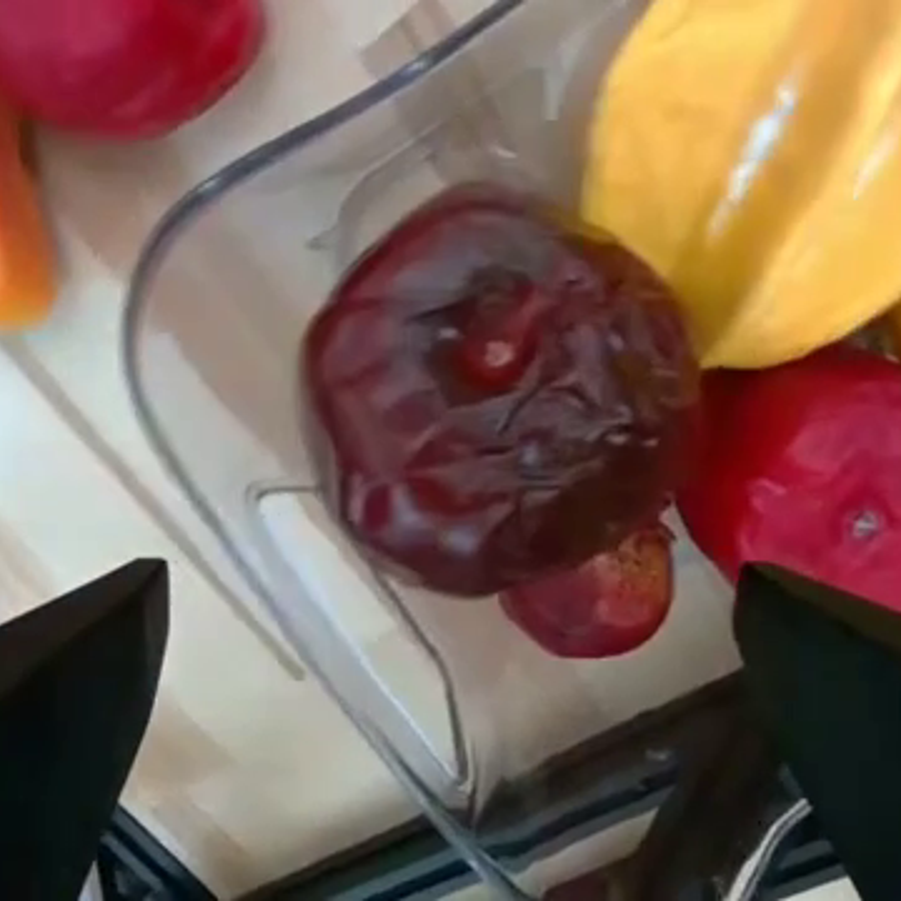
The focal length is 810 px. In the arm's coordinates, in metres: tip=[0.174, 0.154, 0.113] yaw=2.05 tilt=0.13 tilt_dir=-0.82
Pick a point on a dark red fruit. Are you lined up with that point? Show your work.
Dark red fruit: pixel (499, 389)
Spot straight below the gripper: (466, 505)
Offset right in the image ≈ 0.004 m
Offset up in the image ≈ 0.018 m
Image right, in the arm's axes = (cos(yaw), sin(yaw)) = (cos(2.05), sin(2.05)) = (-0.461, 0.887)
Image up, in the arm's axes = (-sin(yaw), cos(yaw)) = (-0.887, -0.461)
Move = offset right × image right + offset up × image up = 0.004 × (-0.461, 0.887) + 0.018 × (-0.887, -0.461) = (-0.018, -0.005) m
Goal = tip + move = (0.174, 0.154) + (-0.018, -0.005) = (0.156, 0.149) m
Distance to move = √((-0.018)² + (-0.005)²) = 0.019 m
Lined up (within 0.02 m)? 0.019 < 0.02, so yes
